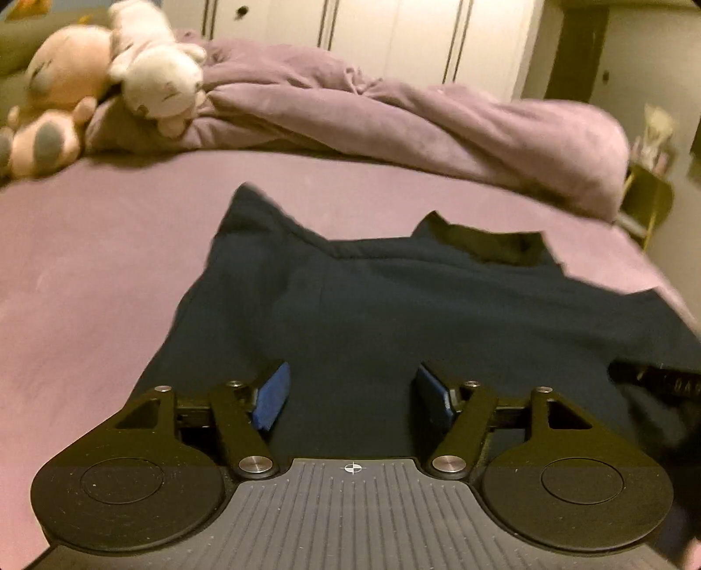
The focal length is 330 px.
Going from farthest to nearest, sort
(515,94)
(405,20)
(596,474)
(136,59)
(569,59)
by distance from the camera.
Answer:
(569,59) > (515,94) > (405,20) > (136,59) > (596,474)

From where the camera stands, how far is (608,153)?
0.511 meters

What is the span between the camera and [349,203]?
441 mm

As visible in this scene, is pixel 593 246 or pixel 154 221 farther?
pixel 593 246

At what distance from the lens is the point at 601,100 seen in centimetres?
188.3

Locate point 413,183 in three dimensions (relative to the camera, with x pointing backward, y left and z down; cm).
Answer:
(-53.7, -10.8, -18.9)

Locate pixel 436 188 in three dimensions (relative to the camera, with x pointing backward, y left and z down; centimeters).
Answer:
(-53.2, -14.7, -17.9)

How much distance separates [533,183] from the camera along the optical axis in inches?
23.65

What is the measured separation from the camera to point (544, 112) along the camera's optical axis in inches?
21.80

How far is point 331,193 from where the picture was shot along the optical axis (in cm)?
46.1

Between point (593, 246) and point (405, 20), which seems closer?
point (593, 246)

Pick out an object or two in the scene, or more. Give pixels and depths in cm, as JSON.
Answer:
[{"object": "fuzzy mauve bed", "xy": [88, 262], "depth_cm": 27.0}, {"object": "rumpled duvet", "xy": [394, 118], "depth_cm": 55.9}]

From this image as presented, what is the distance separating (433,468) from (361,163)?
0.589 metres

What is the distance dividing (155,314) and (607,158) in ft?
2.750

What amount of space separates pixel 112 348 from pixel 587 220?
0.830 metres

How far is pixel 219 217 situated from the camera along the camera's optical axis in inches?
14.55

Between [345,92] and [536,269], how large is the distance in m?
0.511

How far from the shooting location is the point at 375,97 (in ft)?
1.950
